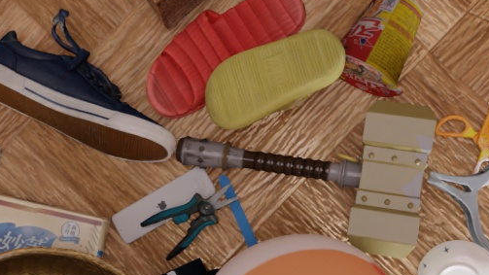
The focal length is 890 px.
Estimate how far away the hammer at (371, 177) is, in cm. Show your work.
Edge pixels: (177, 144), (423, 184)
True size across the line of sight ≈ 32.4 cm
Apparent size = √((423 − 177)² + (184 − 144)²) = 249 px
Distance from the camera = focal length × true size ÷ apparent size = 890 × 32.4 ÷ 249 = 115.8 cm
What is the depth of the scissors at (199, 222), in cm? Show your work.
Edge pixels: (141, 226), (236, 198)
True size across the line of sight ≈ 13.3 cm
Apparent size = √((236 − 141)² + (226 − 198)²) = 99 px
Distance from the camera = focal length × true size ÷ apparent size = 890 × 13.3 ÷ 99 = 119.6 cm
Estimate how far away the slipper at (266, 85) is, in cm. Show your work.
Edge pixels: (205, 107), (343, 45)
True size across the line of sight ≈ 19.3 cm
Apparent size = √((343 − 205)² + (107 − 45)²) = 151 px
Distance from the camera = focal length × true size ÷ apparent size = 890 × 19.3 ÷ 151 = 113.8 cm
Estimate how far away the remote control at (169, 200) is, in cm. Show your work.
Edge pixels: (116, 232), (209, 176)
True size across the line of sight ≈ 14.8 cm
Apparent size = √((209 − 116)² + (232 − 176)²) = 109 px
Distance from the camera = focal length × true size ÷ apparent size = 890 × 14.8 ÷ 109 = 120.8 cm
